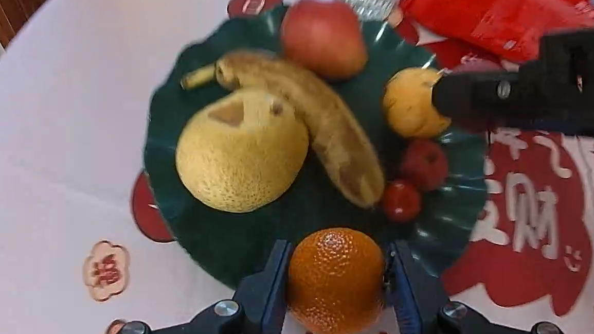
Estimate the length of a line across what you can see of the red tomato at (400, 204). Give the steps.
Real size ≈ 2.6 cm
Endpoints: (395, 221), (408, 182)
Size in pixels = √((408 - 395)² + (221 - 182)²) = 41 px
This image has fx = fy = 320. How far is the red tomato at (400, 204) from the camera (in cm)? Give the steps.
Distance = focal length × real size / size in pixels = 320 × 2.6 / 41 = 20.3 cm
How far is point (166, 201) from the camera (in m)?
0.161
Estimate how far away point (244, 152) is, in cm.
14.6
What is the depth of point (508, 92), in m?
0.094
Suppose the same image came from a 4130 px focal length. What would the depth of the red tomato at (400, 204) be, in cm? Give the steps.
Distance = focal length × real size / size in pixels = 4130 × 2.6 / 41 = 261.9 cm
